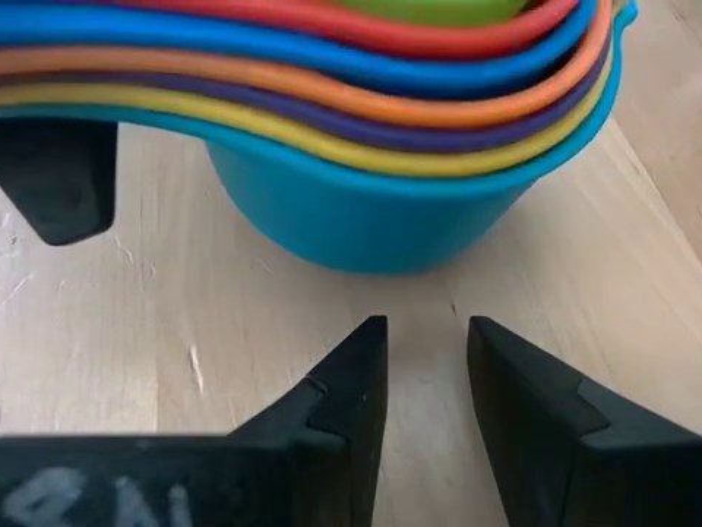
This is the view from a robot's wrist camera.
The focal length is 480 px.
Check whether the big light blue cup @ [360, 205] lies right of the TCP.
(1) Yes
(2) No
(2) No
